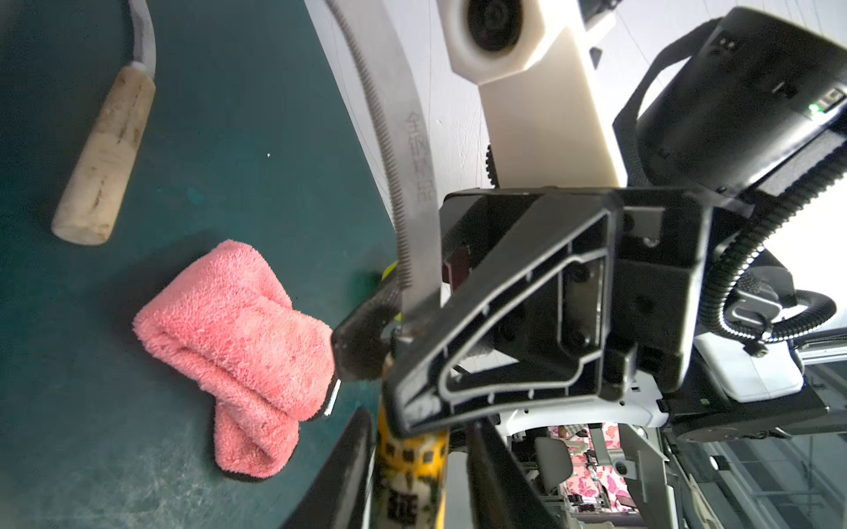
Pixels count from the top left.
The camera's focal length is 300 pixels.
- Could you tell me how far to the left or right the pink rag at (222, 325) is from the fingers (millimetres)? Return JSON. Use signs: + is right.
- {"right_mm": -122}
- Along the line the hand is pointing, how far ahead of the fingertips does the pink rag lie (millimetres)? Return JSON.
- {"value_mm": 83}
